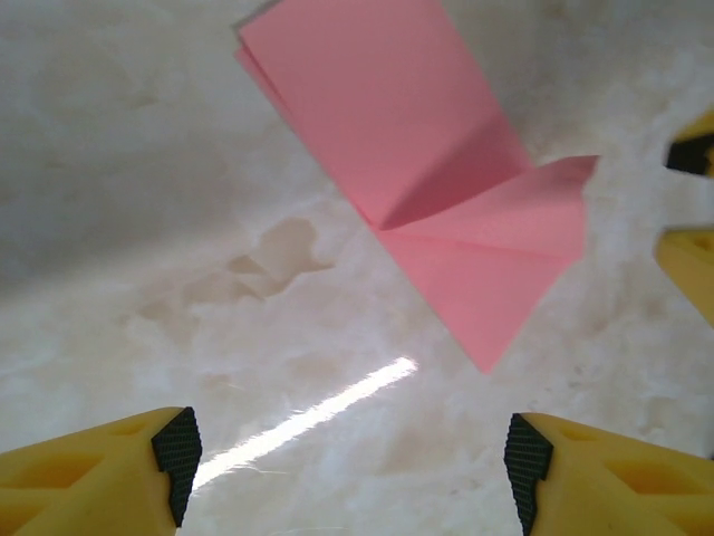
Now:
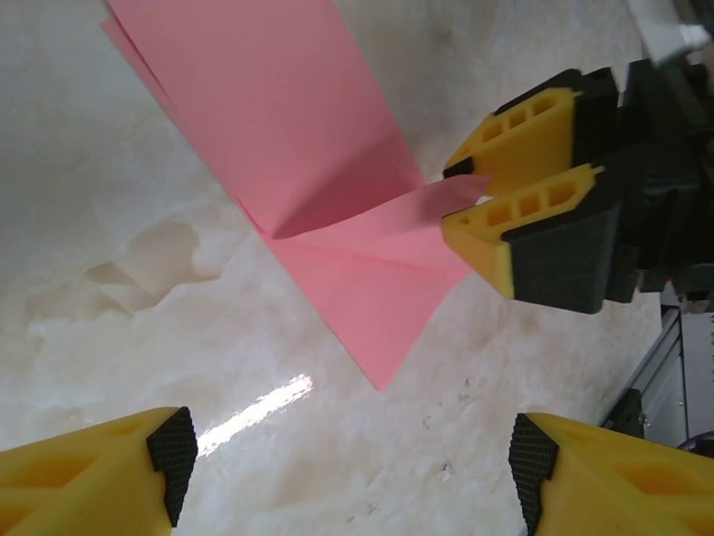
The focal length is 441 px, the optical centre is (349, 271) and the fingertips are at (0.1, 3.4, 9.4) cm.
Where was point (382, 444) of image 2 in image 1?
[486, 425]
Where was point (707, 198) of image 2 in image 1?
out of view
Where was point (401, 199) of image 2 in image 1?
[507, 184]
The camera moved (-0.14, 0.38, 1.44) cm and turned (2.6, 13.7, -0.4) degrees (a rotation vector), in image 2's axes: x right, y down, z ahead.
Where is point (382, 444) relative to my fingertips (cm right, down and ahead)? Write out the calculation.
In image 1: (486, 425)
Lens distortion: small
Without the rotation = (486, 425) rotated by (-2.6, -13.7, 0.4) degrees = (377, 441)
Shift in x = 377 − 382 = -5 px, too small to triangulate
Depth by eye ≈ 23.6 cm
Right of the camera = (x − centre x) × depth / focal length = (382 − 349) × 23.6 / 441 = 1.8 cm
Down from the camera = (y − centre y) × depth / focal length = (444 − 271) × 23.6 / 441 = 9.3 cm
From the fingertips = (right, down, depth) − fingertips = (1.8, 9.3, 23.6) − (0.1, 3.4, 9.4) = (1.7, 5.9, 14.2) cm
Between the fingers? no
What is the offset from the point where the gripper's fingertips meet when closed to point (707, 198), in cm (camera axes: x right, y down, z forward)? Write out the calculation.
In image 1: out of view, so can't triangulate
Depth by eye ≈ 13.6 cm
Right of the camera ≈ 11.2 cm
Down from the camera ≈ -2.3 cm
From the fingertips = (right, down, depth) − fingertips = (11.2, -2.3, 13.6) − (0.1, 3.4, 9.4) = (11.1, -5.7, 4.2) cm
Between the fingers? no
